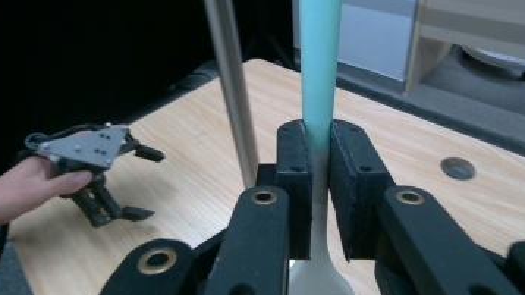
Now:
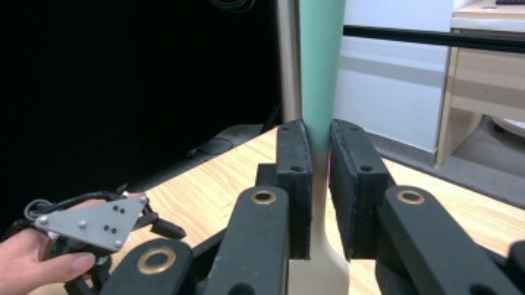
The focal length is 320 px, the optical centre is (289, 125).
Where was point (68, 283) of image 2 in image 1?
[74, 196]
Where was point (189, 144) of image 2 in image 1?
[168, 82]
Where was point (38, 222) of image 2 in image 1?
[41, 147]
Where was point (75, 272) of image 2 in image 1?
[78, 185]
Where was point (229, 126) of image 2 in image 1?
[207, 61]
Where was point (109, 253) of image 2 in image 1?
[102, 170]
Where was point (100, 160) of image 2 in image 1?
[80, 99]
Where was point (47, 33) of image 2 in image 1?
out of view
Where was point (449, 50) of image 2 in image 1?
out of view
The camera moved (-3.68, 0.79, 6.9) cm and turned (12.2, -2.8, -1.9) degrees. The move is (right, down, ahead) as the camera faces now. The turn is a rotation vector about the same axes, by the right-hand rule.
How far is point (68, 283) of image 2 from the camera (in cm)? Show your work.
Match in image 1: (74, 196)
Lens distortion: small
With the camera's turn undone = (74, 196) rotated by (-12.2, 2.8, 1.9) degrees = (79, 261)
Parallax in y = 261 − 283 = -22 px
Pixels from centre = 261 − 125 = 136 px
Depth = (focal length × move down − pixels from centre × move ahead) / parallax = (320 × 0.79 − 136 × 6.9) / (-22) = (252.8 − 938.4) / (-22) = -685.6 / (-22) = 31.2 cm
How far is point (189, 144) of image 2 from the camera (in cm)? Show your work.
Match in image 1: (168, 82)
Lens distortion: small
With the camera's turn undone = (168, 82) rotated by (-12.2, 2.8, 1.9) degrees = (187, 147)
Parallax in y = 147 − 144 = 3 px, too small to triangulate
Depth ≈ 167.9 cm
